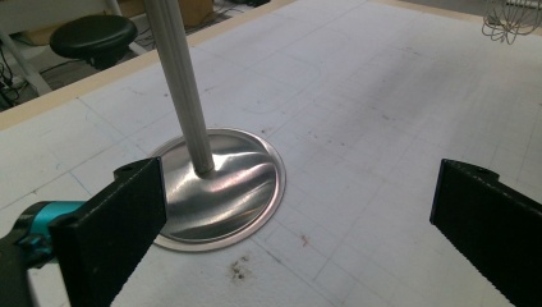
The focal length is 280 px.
How much distance separates the camera from the spot at pixel (54, 83) in centimeters? Return JSON.

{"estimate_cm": 162.1}

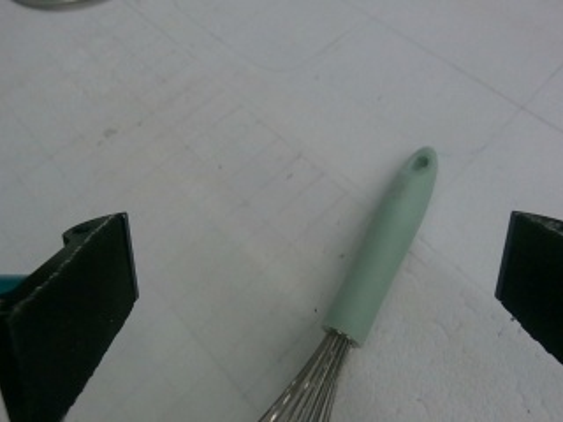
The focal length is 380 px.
How much distance separates the camera from the spot at pixel (562, 108) in centimeters? Return JSON.

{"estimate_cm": 25.6}

